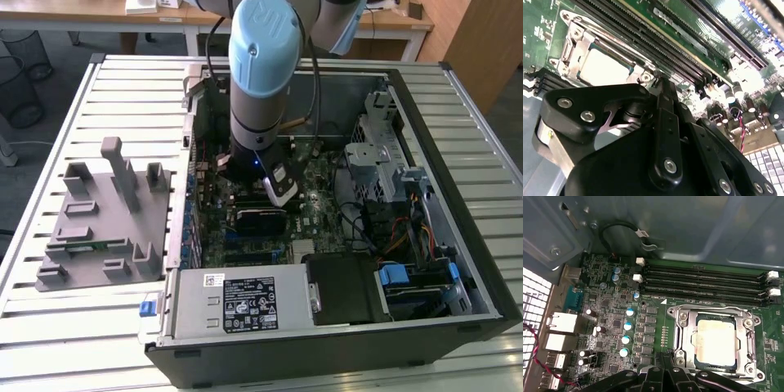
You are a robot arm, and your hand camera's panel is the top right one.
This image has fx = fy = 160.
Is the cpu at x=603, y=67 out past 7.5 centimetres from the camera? Yes.
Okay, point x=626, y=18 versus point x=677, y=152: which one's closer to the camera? Point x=677, y=152.
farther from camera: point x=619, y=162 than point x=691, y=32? No.
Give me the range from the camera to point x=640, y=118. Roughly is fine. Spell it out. Eleven centimetres.
